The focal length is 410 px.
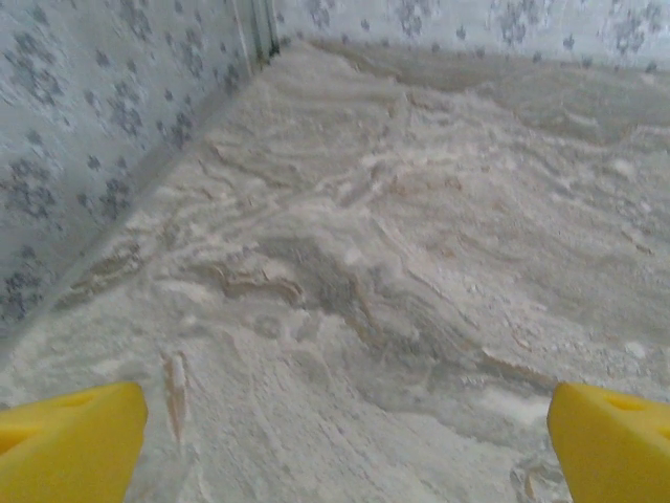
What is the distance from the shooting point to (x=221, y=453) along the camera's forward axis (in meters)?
0.210

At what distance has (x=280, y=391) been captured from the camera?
22.9 centimetres

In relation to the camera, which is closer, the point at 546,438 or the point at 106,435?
the point at 106,435

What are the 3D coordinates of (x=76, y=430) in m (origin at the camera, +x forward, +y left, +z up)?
(0.072, 0.046, -0.031)

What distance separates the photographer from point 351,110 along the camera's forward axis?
0.409 metres

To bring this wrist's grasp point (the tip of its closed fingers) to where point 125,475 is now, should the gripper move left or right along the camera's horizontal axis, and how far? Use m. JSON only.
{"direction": "left", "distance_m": 0.047}

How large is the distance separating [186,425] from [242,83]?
0.461 metres

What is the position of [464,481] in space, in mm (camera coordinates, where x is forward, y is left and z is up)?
(196, -60, -110)

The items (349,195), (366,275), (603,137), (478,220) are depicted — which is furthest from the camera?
(603,137)

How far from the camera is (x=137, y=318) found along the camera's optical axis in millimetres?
266

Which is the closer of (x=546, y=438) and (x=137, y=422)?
(x=137, y=422)

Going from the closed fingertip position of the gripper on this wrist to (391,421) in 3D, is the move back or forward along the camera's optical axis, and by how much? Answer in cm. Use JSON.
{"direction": "forward", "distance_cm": 12.3}

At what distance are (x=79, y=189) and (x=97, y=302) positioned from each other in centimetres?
13.0

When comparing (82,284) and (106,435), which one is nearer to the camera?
(106,435)

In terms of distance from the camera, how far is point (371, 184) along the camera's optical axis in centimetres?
33.6

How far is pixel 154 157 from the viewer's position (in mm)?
425

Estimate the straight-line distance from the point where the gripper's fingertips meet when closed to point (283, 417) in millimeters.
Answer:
141

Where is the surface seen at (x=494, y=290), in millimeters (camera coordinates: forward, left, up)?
(264, -100, -25)

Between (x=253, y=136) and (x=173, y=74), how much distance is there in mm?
124

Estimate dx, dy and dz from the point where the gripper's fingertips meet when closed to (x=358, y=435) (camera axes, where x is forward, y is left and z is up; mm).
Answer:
(119, -8, -60)

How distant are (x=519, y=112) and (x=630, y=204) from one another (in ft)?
0.454

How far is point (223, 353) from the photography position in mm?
246

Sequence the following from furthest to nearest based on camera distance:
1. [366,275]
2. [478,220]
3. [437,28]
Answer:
[437,28] > [478,220] > [366,275]

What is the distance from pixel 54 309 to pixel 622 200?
415 millimetres

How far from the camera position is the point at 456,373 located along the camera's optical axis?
0.230 metres

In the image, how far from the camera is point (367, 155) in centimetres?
36.1

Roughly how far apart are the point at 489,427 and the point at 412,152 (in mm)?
233
